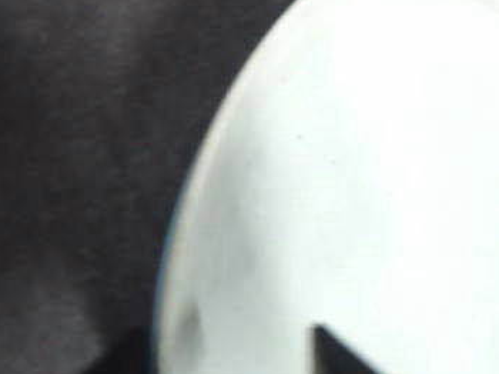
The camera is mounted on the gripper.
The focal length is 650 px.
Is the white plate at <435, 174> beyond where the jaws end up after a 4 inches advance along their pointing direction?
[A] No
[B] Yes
A
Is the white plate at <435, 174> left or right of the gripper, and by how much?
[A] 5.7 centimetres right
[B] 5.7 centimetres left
A
